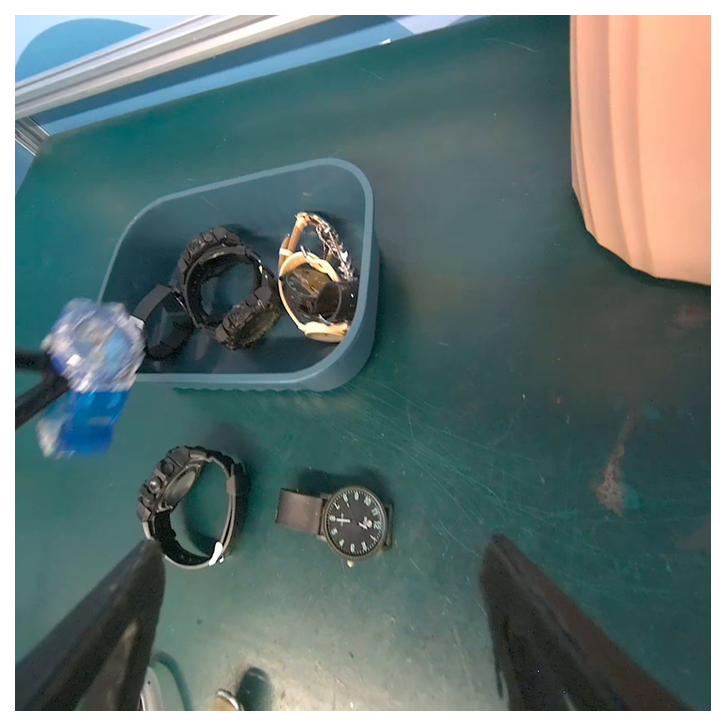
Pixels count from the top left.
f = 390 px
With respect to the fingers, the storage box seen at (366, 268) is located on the right.
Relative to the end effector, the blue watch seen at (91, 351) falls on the left.
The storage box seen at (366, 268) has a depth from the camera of 25 cm.
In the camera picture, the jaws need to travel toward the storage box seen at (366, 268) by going up.
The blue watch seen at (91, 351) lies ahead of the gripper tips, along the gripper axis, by 11 cm.
